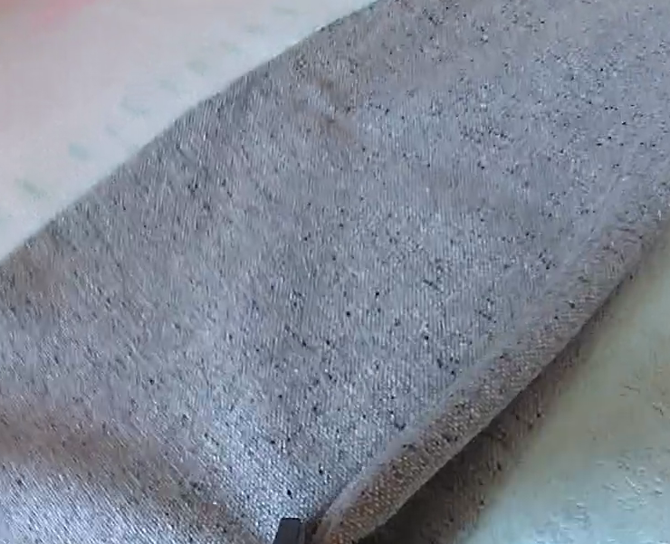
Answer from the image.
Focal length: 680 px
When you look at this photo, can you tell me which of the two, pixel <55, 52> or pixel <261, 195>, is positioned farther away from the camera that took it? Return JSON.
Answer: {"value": "pixel <55, 52>"}
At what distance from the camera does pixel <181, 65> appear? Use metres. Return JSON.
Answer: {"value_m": 0.338}
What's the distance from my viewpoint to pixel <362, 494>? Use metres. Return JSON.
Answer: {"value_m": 0.152}
